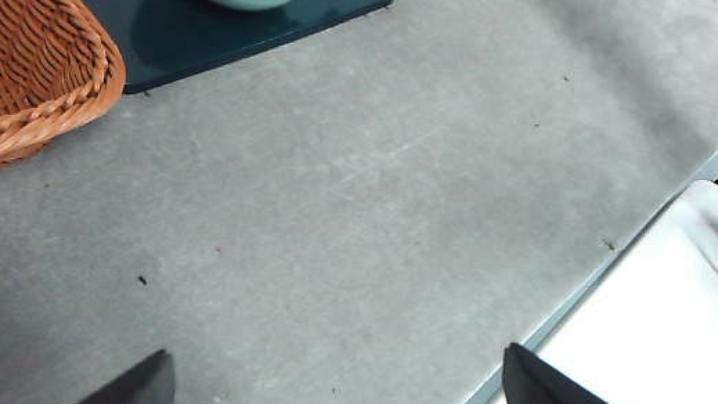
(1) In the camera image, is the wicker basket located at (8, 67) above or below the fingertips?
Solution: above
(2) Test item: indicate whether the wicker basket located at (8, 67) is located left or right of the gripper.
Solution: left
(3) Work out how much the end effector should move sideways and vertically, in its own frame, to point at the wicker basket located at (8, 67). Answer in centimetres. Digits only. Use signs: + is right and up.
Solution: (-17.9, 2.6)
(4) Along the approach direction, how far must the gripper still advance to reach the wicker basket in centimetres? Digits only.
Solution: 24.1
